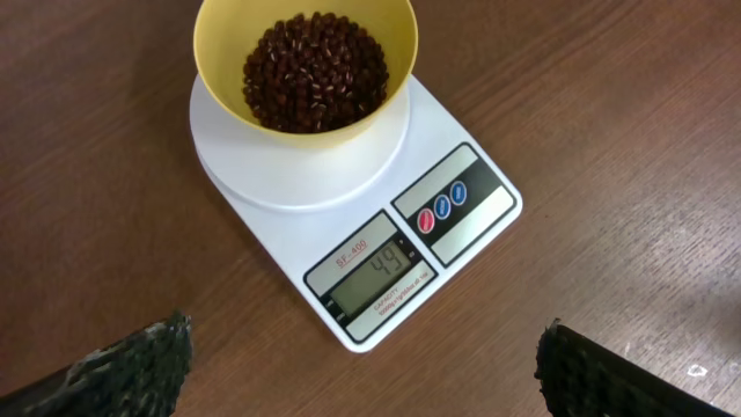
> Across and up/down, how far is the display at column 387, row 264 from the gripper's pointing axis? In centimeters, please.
You'd move 1.1 centimeters right and 6.5 centimeters down.
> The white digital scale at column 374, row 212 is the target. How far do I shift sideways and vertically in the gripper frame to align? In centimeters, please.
Move 0.3 centimeters right and 3.6 centimeters down.
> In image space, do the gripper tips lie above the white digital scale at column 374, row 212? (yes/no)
No.
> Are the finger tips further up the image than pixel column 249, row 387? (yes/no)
Yes.
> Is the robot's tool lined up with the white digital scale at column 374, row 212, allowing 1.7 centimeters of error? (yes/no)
no
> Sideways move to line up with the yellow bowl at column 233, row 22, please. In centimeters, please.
Maybe 8.1 centimeters left.
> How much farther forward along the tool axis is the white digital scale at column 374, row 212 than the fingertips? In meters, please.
Estimated 0.146 meters.
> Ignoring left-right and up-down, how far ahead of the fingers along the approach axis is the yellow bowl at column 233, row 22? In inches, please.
It's 6.9 inches.
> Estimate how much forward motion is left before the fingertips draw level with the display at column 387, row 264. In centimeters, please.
12.9 centimeters or so.
